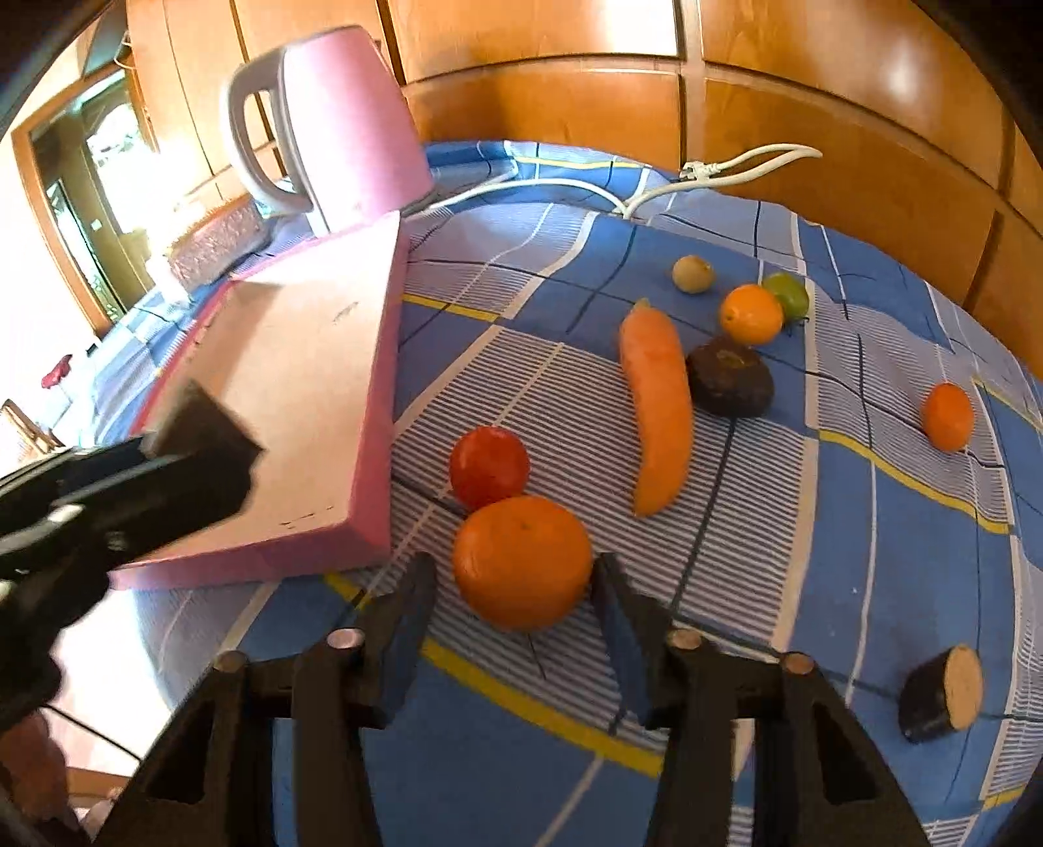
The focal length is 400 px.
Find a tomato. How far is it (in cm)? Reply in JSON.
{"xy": [490, 460], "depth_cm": 13.4}
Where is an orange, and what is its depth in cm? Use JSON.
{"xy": [523, 557], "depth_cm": 10.1}
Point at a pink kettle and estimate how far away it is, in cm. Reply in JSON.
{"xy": [345, 133], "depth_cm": 25.5}
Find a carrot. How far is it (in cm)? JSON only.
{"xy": [650, 345], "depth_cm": 15.9}
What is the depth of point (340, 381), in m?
0.197
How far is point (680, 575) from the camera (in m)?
0.121
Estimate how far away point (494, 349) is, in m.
0.201
